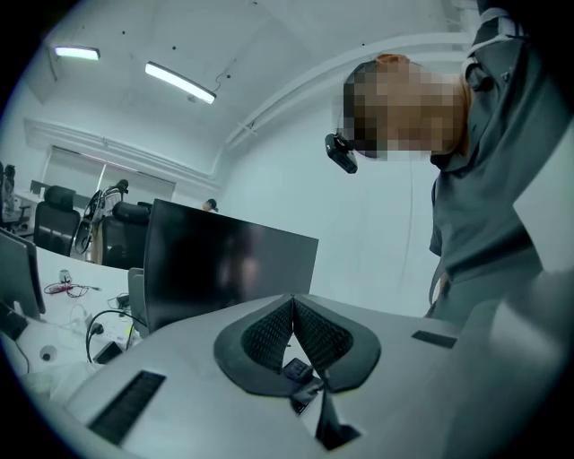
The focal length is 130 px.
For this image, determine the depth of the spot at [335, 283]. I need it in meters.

Estimated at 0.868 meters.

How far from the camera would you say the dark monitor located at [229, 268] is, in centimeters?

I'd say 33.4 centimeters.

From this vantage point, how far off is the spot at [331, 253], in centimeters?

94.1 centimeters or so.

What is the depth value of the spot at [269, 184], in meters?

Its depth is about 1.606 meters.

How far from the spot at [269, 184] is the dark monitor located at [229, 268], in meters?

That's roughly 1.435 meters.

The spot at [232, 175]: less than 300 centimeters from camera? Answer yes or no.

Yes.

